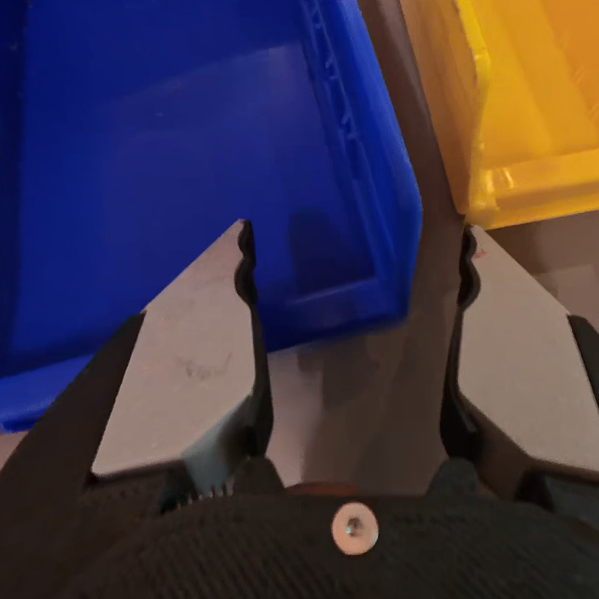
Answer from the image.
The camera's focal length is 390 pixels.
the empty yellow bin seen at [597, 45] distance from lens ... 15.2 centimeters
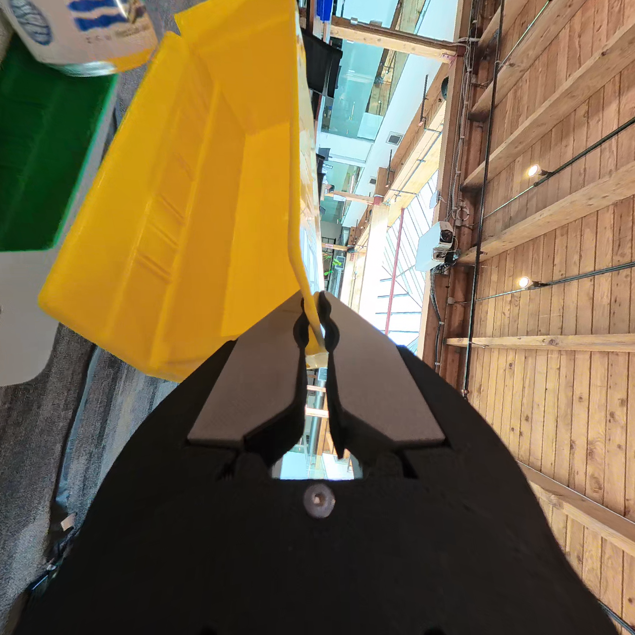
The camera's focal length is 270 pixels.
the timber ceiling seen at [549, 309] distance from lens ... 269.1 centimeters
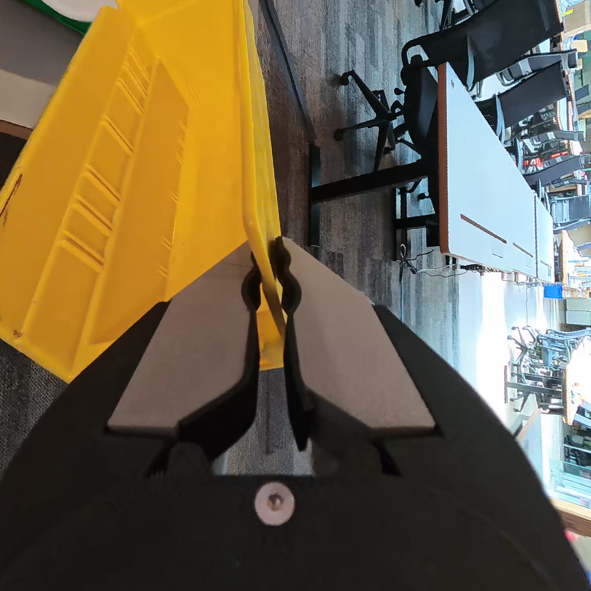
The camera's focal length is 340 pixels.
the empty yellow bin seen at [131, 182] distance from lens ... 19.9 centimeters
